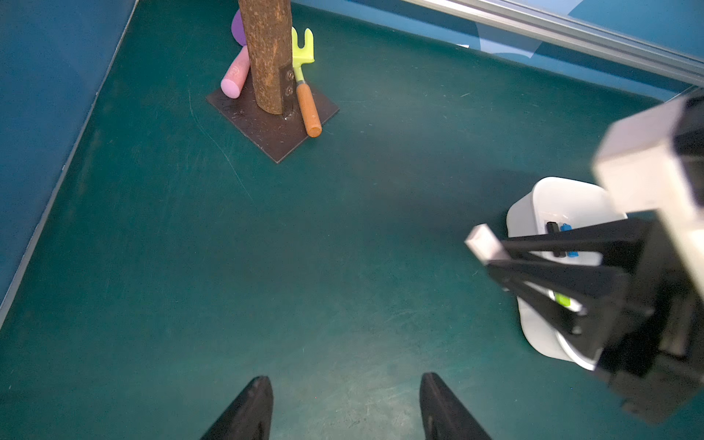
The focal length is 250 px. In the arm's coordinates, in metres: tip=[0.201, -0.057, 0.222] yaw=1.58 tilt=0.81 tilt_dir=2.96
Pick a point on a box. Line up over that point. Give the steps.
Box: pixel (530, 205)
Spot straight below the gripper: (315, 333)
Gap right in the picture ≈ 0.292 m
Gap up in the picture ≈ 0.153 m
Picture right, in the arm's axes = (cos(yaw), sin(yaw)) = (cos(1.58), sin(1.58)) = (-0.009, 1.000)
Picture up, in the arm's axes = (-sin(yaw), cos(yaw)) = (-1.000, -0.009)
Move = gap right × picture right + gap up × picture up = 0.292 × (-0.009, 1.000) + 0.153 × (-1.000, -0.009) = (-0.156, 0.291) m
Goal = tip + move = (0.201, -0.057) + (-0.156, 0.291) = (0.045, 0.234) m
Distance to move = √((-0.156)² + 0.291²) = 0.330 m
Lined up to begin with (within 0.02 m)? 0.330 ≥ 0.02, so no
